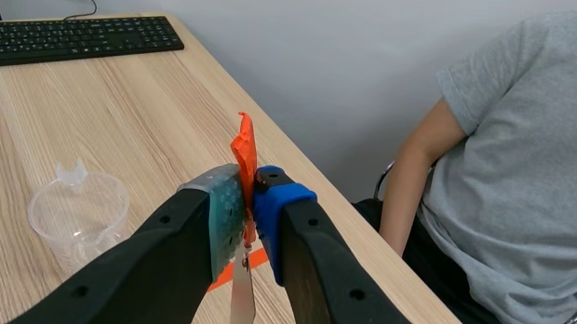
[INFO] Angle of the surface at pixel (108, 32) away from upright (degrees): 86
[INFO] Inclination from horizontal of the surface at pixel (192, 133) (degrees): 0
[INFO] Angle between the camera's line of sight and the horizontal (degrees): 43
